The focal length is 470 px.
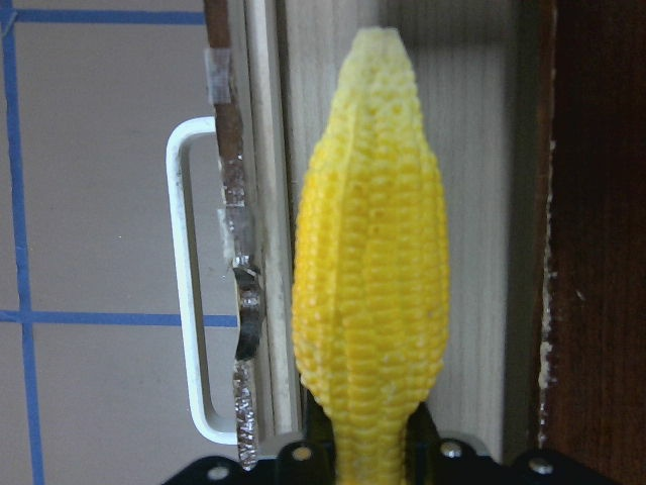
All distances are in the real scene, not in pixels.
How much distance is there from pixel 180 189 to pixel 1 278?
10.33 inches

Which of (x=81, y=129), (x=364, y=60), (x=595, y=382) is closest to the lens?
(x=364, y=60)

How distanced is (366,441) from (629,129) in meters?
0.138

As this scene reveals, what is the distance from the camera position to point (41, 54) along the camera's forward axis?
36.3 cm

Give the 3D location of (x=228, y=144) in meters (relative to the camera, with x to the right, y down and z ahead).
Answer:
(-0.037, -0.038, 0.179)

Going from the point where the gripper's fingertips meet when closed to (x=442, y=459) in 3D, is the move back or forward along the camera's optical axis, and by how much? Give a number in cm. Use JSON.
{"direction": "back", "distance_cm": 5.1}

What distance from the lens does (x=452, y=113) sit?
0.624 ft

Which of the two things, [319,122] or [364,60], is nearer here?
[364,60]

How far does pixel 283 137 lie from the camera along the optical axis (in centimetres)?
18.8

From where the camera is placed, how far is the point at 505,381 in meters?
0.200

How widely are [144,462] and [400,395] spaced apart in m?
0.373

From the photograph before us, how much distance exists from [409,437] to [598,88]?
0.434ft

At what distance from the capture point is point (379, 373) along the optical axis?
0.120 m

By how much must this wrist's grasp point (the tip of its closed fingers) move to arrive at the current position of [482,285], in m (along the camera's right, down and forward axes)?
(0.055, -0.040, 0.041)

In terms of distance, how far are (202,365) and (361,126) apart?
7.07 inches

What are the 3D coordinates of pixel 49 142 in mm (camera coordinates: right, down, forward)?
(-219, -81, 372)

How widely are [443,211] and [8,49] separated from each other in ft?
1.289

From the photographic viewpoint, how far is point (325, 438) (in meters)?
0.120

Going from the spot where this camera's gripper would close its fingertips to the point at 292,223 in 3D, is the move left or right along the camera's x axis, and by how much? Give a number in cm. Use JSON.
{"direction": "left", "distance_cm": 2.6}

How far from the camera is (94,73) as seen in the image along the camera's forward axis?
1.196 feet

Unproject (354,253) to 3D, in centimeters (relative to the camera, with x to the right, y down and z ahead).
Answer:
(0.7, 0.2, 11.9)

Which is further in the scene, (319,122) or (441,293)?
(319,122)

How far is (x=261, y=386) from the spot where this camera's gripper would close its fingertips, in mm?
58

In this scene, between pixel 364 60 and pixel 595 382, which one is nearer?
pixel 364 60

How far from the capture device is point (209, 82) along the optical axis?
176 millimetres

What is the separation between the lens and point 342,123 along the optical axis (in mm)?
122

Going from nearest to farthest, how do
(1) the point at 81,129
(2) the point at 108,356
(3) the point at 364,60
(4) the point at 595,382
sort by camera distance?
(3) the point at 364,60
(4) the point at 595,382
(1) the point at 81,129
(2) the point at 108,356
